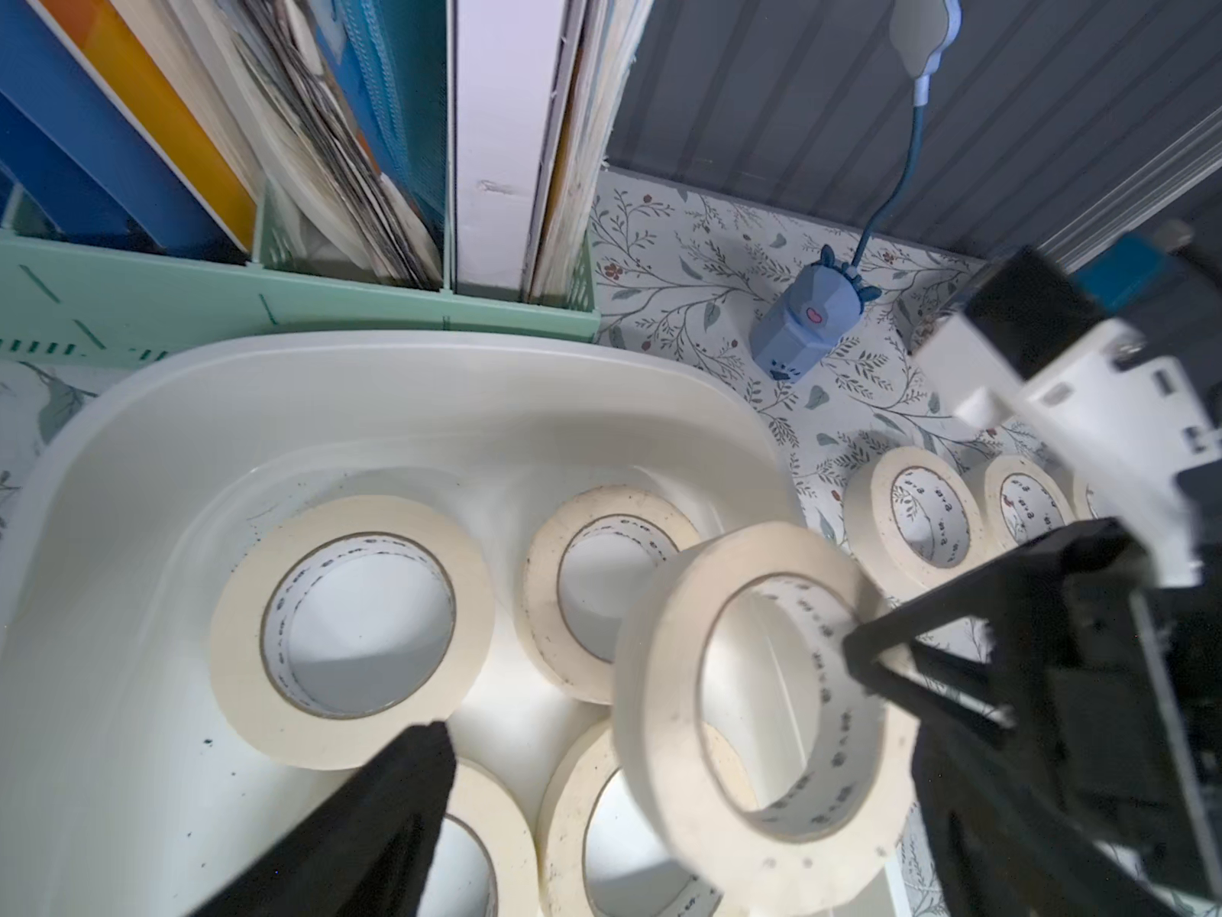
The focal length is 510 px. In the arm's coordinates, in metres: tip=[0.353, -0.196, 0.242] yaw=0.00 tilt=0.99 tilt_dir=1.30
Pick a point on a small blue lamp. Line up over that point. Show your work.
Small blue lamp: at (809, 325)
Going straight down, the gripper lands at: (521, 740)
Gap right in the image ≈ 0.175 m
Gap up in the image ≈ 0.270 m
Image right, in the arm's axes = (cos(yaw), sin(yaw)) = (cos(0.00), sin(0.00)) = (1.000, 0.000)
Image up, in the arm's axes = (-sin(yaw), cos(yaw)) = (0.000, 1.000)
Move = gap right × image right + gap up × image up = 0.175 × (1.000, 0.000) + 0.270 × (0.000, 1.000) = (0.175, 0.270) m
Target = tip + move = (0.353, -0.196) + (0.175, 0.270) = (0.528, 0.074) m
Length of the move = √(0.175² + 0.270²) = 0.322 m
Lined up already (within 0.02 m)? 0.322 ≥ 0.02, so no
